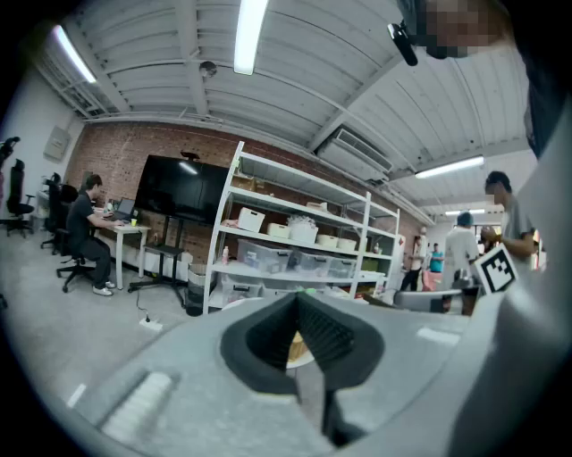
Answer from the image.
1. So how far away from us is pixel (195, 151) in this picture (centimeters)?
161.3 cm.
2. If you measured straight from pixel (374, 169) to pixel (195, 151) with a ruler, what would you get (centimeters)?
298.3 cm.
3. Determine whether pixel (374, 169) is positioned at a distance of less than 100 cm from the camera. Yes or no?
No.
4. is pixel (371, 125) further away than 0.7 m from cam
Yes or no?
Yes.
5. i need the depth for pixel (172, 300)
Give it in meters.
1.189 m.
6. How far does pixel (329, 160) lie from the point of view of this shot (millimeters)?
2213 mm.
